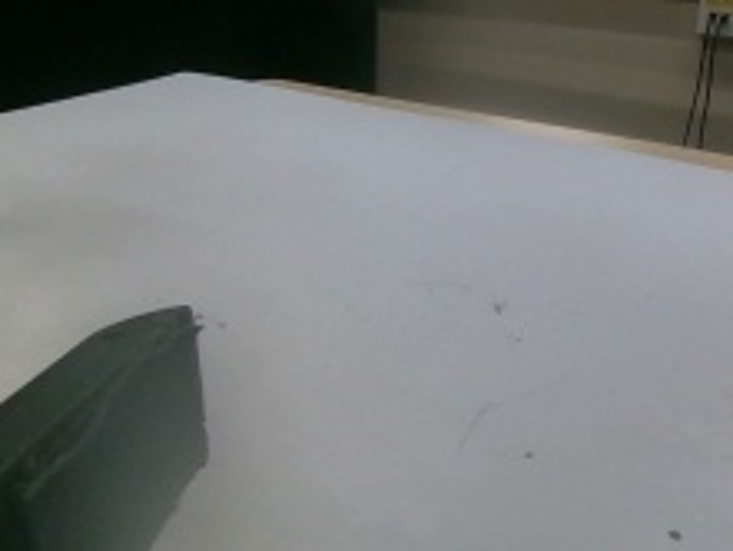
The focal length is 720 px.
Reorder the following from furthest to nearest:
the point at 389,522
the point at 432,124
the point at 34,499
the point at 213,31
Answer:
the point at 213,31
the point at 432,124
the point at 389,522
the point at 34,499

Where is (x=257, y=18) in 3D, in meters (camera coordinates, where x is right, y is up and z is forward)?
(-0.172, 0.416, 1.207)

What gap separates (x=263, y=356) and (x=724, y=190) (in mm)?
276

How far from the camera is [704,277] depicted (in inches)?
11.65

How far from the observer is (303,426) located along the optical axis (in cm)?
22.7

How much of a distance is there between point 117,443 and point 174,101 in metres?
0.574

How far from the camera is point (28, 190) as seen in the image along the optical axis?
0.431 metres

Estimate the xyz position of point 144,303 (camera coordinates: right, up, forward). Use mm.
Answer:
(-88, -12, 305)

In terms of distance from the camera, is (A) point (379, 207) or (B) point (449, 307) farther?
(A) point (379, 207)

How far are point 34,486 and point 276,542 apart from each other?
0.439ft

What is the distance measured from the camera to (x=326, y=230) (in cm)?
36.1

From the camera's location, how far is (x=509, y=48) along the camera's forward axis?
1581mm

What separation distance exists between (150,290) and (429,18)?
59.02 inches

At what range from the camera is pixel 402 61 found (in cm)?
175.2

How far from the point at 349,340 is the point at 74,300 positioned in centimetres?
12.0

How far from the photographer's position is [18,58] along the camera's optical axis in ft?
2.922

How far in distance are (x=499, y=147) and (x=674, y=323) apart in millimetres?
230

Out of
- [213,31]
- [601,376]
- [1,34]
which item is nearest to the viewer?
[601,376]

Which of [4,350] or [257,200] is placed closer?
[4,350]

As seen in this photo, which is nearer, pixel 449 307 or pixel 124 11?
pixel 449 307

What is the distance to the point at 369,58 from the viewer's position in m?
1.442

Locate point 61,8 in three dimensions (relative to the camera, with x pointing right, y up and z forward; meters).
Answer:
(-0.360, 0.320, 0.922)

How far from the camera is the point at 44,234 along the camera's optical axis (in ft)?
1.231
